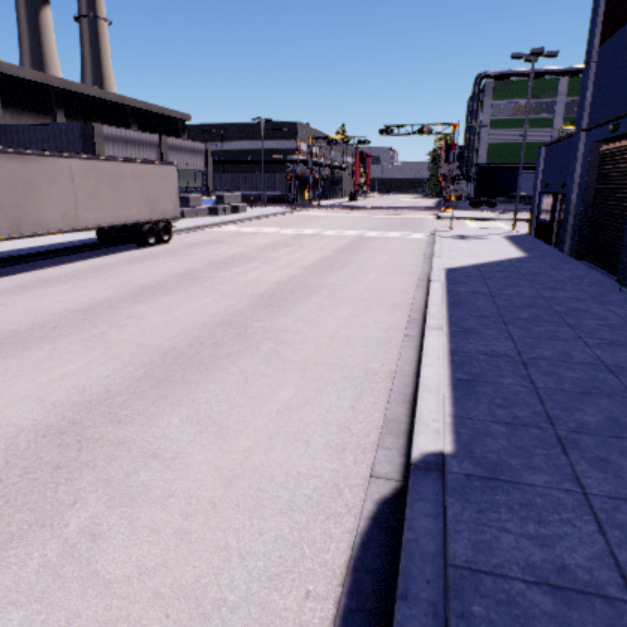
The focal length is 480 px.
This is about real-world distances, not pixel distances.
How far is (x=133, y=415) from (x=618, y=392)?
6.63m

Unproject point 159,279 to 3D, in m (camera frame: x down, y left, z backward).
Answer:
(-1.13, 5.00, -15.39)

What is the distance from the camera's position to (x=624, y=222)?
1552 centimetres

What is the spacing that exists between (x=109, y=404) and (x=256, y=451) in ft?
8.08

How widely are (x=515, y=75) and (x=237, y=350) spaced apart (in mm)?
61722

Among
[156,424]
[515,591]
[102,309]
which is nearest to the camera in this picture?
[515,591]

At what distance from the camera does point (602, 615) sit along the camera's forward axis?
3.23 meters

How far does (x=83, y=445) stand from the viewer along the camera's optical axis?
18.5 ft

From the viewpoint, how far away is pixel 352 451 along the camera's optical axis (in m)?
5.62

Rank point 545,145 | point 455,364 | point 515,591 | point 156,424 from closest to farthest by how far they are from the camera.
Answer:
point 515,591 < point 156,424 < point 455,364 < point 545,145

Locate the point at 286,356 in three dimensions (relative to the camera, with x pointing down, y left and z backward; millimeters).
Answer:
(775, 493, -8626)

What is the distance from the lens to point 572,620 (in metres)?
3.20

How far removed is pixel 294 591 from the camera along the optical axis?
3679 mm

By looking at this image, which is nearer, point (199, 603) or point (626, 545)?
point (199, 603)

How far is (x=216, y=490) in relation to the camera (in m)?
4.86

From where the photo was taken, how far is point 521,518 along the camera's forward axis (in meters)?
4.15

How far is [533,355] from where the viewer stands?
26.7 ft

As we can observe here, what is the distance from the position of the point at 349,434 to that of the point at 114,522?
282 centimetres

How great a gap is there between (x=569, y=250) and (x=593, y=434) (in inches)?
674

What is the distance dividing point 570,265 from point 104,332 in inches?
619

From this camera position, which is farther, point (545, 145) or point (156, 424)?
point (545, 145)

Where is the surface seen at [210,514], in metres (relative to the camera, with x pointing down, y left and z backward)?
(1.88, 0.98, -4.51)

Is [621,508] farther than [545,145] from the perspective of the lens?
No
